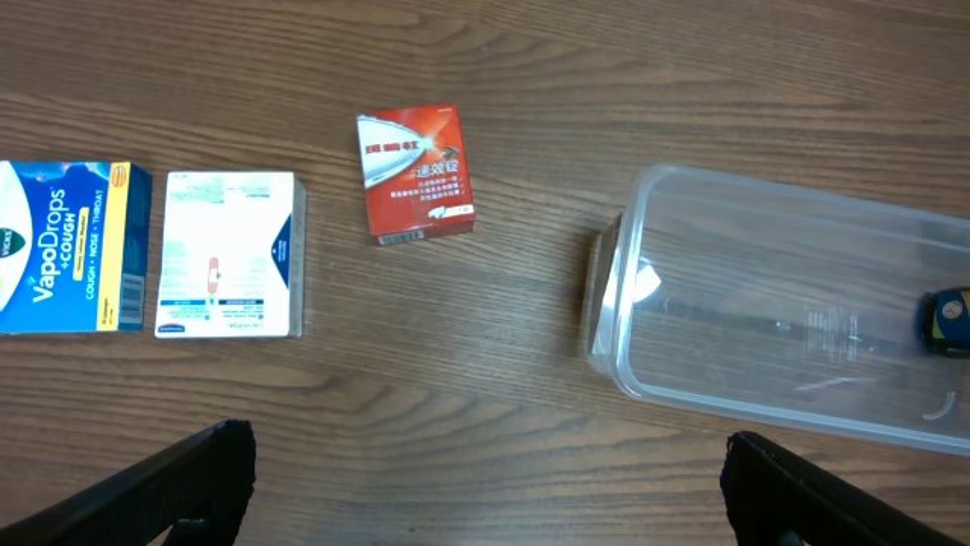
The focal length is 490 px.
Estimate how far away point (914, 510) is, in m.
0.360
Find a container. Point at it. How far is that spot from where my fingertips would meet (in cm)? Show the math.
Where the fingertips would meet: at (481, 449), depth ≈ 9.5 cm
Container: at (763, 279), depth ≈ 37.6 cm
Forward = object depth − fingertip depth = 37.6 − 9.5 = 28.1 cm
Right of the fingertips ≈ 21.3 cm
Down from the fingertips ≈ -3.0 cm
Straight-line distance = √(forward² + right² + down²) = √(28.1² + 21.3² + (-3.0)²) = 35.4 cm
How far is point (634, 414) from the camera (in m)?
0.352
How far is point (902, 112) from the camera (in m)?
0.409
